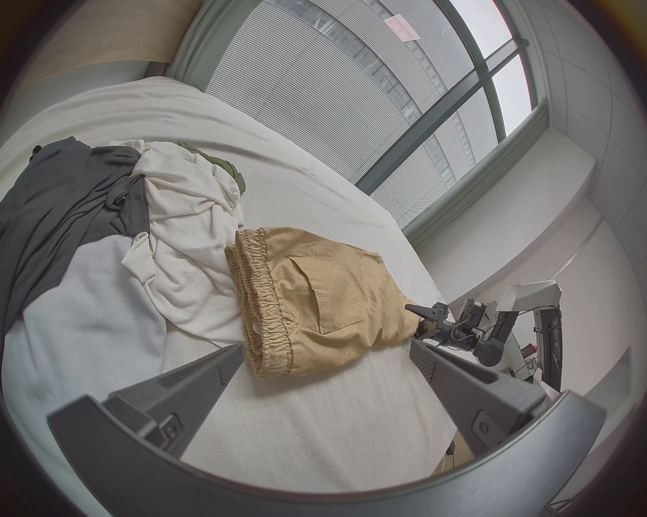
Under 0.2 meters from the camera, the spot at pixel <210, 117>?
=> no
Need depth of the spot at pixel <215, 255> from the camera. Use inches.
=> 6.7 inches
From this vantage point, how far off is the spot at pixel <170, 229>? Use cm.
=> 14.4 centimeters
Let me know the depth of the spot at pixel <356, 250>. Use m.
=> 0.458 meters
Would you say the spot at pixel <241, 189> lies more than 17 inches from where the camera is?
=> no
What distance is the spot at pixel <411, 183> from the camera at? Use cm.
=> 140.5 centimeters
